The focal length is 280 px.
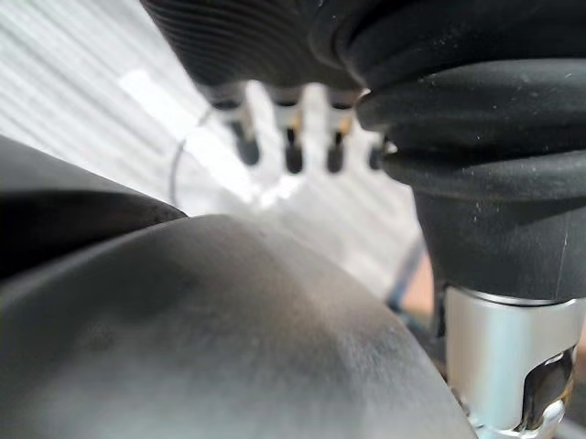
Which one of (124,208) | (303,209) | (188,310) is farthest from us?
(303,209)

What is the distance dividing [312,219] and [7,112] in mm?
578

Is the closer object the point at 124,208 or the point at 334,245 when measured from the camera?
the point at 124,208

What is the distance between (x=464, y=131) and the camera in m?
0.048

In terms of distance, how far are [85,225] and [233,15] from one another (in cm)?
5.6

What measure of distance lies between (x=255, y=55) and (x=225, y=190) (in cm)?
53.2

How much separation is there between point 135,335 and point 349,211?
0.700 m

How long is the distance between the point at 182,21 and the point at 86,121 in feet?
1.852

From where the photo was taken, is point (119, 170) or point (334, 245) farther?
point (334, 245)

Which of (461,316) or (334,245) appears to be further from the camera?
(334,245)

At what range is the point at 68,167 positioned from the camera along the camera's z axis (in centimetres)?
6.4

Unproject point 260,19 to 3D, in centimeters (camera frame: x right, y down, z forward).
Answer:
(-0.9, -4.8, 6.4)

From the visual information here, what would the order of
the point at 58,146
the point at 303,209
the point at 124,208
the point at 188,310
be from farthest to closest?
the point at 303,209 > the point at 58,146 > the point at 124,208 > the point at 188,310

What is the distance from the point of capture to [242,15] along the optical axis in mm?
62

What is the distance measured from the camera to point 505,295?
0.206ft

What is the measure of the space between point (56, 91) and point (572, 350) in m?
0.682

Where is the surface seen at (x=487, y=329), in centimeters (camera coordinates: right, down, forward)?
(4.6, 2.5, 6.8)

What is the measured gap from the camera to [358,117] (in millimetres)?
73

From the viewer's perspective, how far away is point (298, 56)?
79 millimetres

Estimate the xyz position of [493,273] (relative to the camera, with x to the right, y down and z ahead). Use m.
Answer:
(0.043, 0.010, 0.062)

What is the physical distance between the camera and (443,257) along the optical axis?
7.0cm

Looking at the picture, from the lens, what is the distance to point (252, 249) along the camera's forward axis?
6.7 centimetres

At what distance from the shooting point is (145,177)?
524mm
